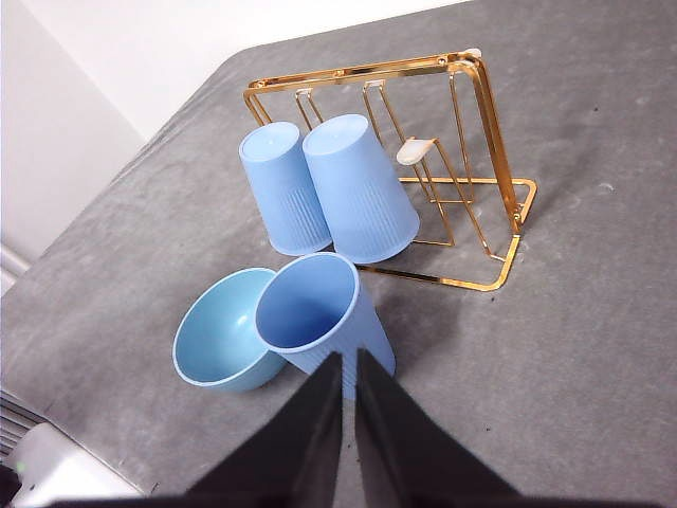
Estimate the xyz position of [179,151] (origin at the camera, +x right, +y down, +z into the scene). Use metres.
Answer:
(-0.299, -0.180, 0.853)

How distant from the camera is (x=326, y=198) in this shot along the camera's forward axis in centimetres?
39.0

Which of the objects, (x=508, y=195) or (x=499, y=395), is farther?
(x=508, y=195)

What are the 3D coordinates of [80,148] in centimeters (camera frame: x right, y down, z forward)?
(-77.2, -30.1, 139.1)

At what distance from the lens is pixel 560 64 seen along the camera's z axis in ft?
1.790

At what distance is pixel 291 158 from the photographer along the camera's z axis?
1.320 ft

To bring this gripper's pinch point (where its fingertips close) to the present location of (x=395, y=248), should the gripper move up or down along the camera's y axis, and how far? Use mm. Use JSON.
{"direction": "up", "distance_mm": 33}

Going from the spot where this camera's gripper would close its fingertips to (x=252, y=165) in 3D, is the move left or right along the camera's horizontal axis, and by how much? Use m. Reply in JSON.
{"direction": "left", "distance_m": 0.082}

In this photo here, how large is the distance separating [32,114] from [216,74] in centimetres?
62.4

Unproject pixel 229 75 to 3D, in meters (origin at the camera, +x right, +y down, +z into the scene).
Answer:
(-0.244, -0.366, 0.990)

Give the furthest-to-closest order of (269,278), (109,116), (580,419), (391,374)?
(109,116) > (269,278) > (391,374) > (580,419)

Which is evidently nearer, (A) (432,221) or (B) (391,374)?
(B) (391,374)

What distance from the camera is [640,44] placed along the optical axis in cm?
50.7

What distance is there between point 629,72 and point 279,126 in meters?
0.360

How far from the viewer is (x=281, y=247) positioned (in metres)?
0.468

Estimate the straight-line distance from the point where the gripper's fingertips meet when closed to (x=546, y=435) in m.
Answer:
0.242

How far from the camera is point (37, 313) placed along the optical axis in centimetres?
69.9

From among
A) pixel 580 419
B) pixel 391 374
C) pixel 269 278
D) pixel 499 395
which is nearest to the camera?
pixel 580 419

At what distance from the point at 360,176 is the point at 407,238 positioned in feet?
0.250

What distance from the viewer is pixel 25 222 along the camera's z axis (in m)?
1.348

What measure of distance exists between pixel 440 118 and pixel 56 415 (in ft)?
1.831

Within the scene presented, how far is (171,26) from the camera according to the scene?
1.082 metres

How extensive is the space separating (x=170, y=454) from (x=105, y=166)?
4.101ft

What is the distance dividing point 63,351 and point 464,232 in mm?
516

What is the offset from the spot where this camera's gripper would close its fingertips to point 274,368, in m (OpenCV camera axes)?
(-0.063, 0.070, 0.284)

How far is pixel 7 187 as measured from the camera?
129.8 cm

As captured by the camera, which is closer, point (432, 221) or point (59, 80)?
point (432, 221)
